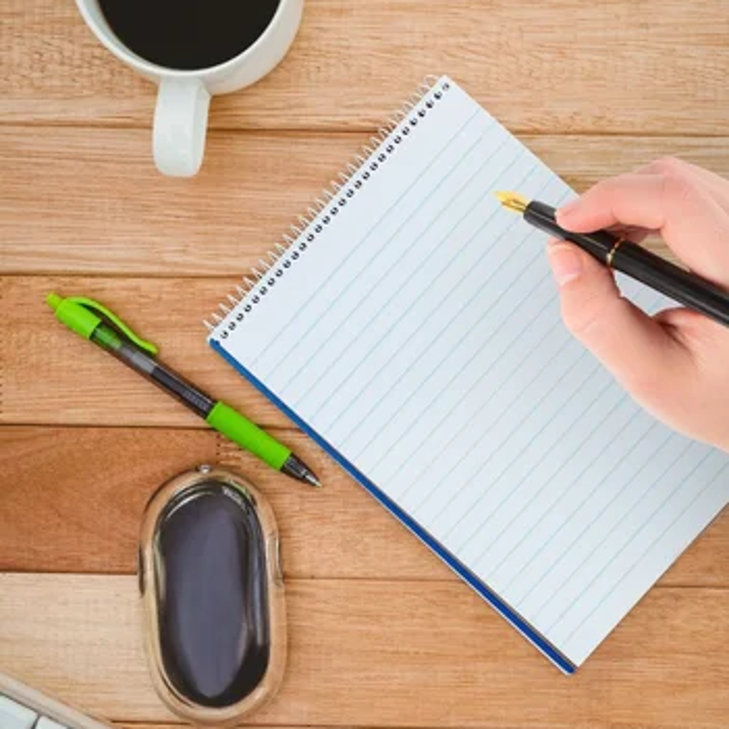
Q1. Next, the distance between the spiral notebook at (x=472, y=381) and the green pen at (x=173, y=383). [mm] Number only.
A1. 126

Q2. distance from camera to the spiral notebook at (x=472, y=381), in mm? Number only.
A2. 845

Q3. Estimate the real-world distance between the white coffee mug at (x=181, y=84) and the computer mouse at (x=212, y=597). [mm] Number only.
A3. 215

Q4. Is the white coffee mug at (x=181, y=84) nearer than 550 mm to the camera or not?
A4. No

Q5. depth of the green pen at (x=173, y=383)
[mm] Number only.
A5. 844

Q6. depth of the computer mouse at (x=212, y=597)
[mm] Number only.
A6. 847

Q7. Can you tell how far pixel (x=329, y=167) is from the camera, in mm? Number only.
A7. 851

